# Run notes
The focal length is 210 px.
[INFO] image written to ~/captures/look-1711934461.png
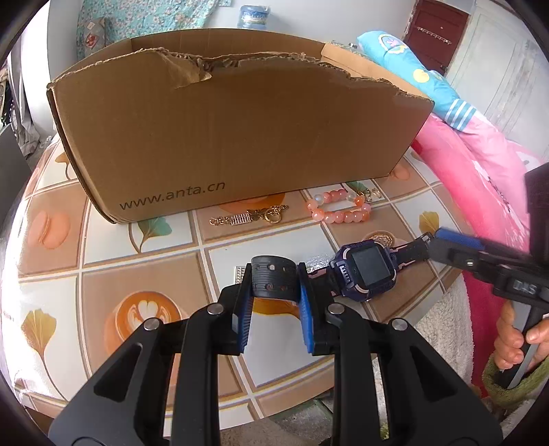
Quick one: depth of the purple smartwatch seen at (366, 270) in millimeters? About 133mm
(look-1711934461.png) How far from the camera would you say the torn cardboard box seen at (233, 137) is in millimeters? About 112mm
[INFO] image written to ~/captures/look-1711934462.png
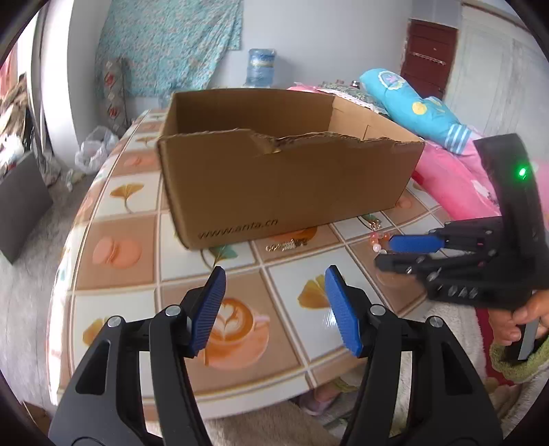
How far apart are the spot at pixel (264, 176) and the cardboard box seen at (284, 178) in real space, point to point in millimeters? About 18mm
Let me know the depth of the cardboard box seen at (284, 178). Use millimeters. About 171mm
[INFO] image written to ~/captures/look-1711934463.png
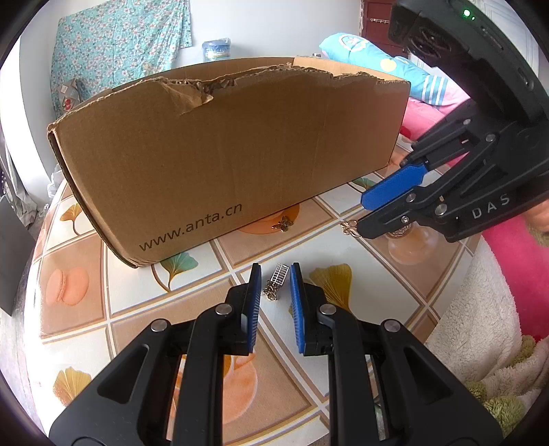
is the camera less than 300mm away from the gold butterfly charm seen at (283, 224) Yes
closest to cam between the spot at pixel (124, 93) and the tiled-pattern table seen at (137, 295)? The spot at pixel (124, 93)
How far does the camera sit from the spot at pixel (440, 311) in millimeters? About 106mm
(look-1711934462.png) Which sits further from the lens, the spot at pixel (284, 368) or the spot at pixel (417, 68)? The spot at pixel (417, 68)
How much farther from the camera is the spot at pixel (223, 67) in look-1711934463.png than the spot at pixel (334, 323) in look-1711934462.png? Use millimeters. 93mm
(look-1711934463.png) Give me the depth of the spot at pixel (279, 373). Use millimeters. About 89mm
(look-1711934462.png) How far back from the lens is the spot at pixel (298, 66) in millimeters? About 1765mm
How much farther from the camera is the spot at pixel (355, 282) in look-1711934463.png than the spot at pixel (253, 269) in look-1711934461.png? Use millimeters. 26mm
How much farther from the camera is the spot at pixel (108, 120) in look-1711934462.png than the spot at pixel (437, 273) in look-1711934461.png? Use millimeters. 1060mm
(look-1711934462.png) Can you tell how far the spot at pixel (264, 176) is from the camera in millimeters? About 162mm
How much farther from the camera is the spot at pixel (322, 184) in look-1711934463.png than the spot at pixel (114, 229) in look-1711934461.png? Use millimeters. 60mm
